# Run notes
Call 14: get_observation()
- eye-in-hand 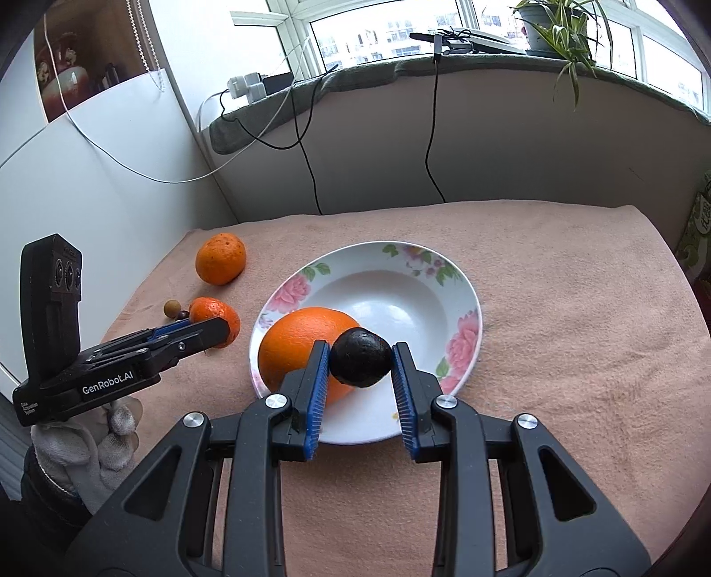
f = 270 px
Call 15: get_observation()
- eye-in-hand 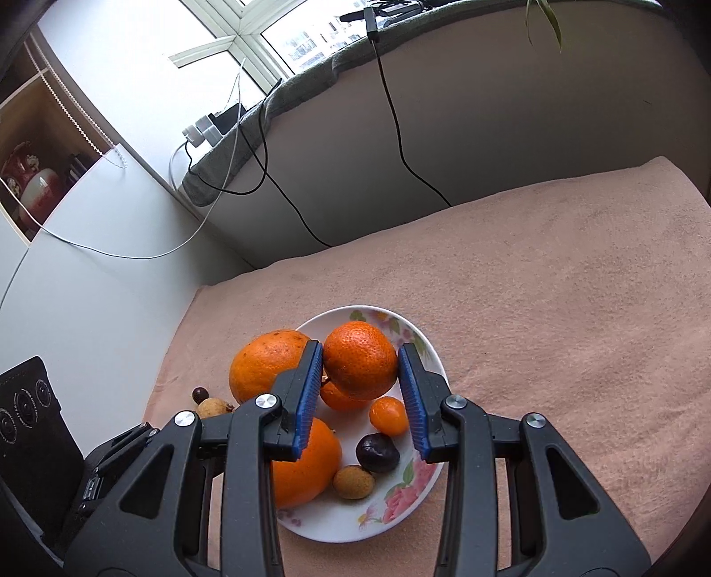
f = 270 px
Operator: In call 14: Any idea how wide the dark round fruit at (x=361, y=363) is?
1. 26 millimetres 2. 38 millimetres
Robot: 1.
